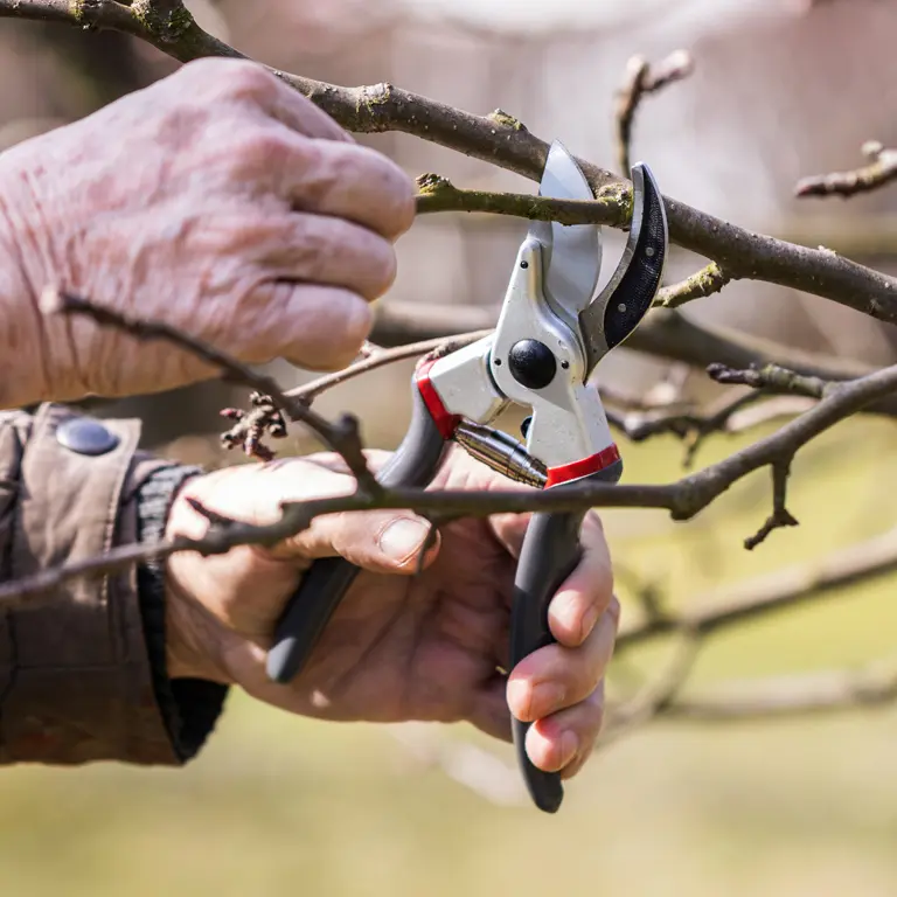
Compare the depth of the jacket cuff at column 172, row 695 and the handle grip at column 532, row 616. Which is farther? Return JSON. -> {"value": "jacket cuff"}
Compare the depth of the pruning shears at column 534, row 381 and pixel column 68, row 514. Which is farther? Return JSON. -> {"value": "pixel column 68, row 514"}
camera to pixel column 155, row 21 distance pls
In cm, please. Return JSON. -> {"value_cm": 43.6}
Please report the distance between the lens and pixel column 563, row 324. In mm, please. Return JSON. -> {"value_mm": 486}
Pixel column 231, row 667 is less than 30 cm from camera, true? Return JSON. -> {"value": false}
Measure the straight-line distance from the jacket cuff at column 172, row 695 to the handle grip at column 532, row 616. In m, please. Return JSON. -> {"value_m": 0.167}
